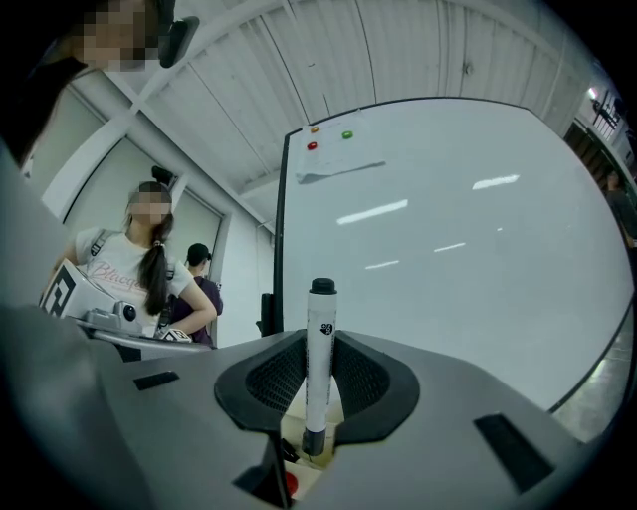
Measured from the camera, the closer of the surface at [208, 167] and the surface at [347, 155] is the surface at [347, 155].
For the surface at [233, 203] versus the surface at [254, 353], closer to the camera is the surface at [254, 353].
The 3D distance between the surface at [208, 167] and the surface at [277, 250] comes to 202.5cm.
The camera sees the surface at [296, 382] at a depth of 8.2cm.
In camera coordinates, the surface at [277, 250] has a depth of 27.6cm.
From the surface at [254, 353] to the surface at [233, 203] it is 230.8cm.
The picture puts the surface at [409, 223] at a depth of 20.6cm.
